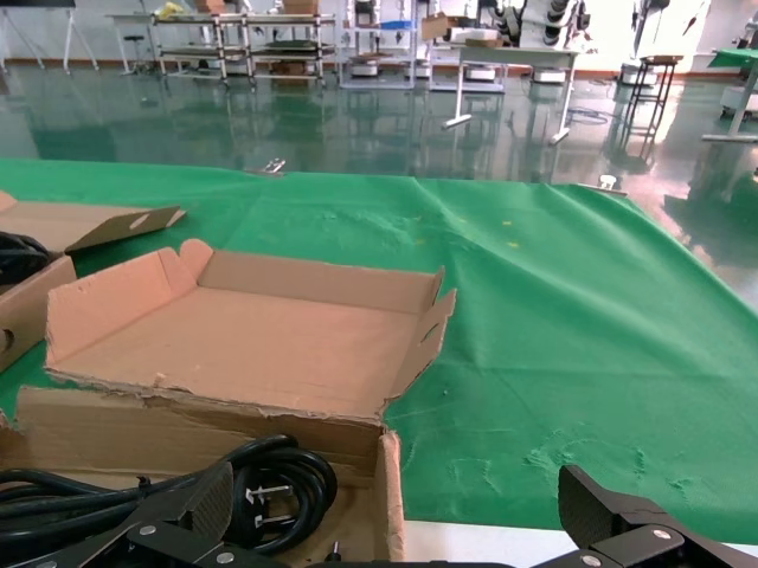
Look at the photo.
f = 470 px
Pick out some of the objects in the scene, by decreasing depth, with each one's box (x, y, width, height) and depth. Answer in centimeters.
1. white folding table: [107, 13, 48, 62], 504.8 cm
2. metal shelf rack: [336, 0, 82, 90], 484.2 cm
3. metal shelf rack: [152, 14, 101, 72], 481.6 cm
4. metal shelf rack: [245, 14, 91, 75], 471.6 cm
5. black stool: [625, 56, 58, 74], 390.1 cm
6. open cardboard box: [420, 12, 30, 29], 355.3 cm
7. white folding table: [444, 46, 135, 98], 312.5 cm
8. open cardboard box: [0, 192, 184, 180], 56.3 cm
9. green tablecloth: [0, 161, 758, 382], 39.3 cm
10. black power cable: [0, 231, 52, 54], 36.4 cm
11. open cardboard box: [0, 240, 456, 326], 33.3 cm
12. black power cable: [0, 434, 336, 127], 22.7 cm

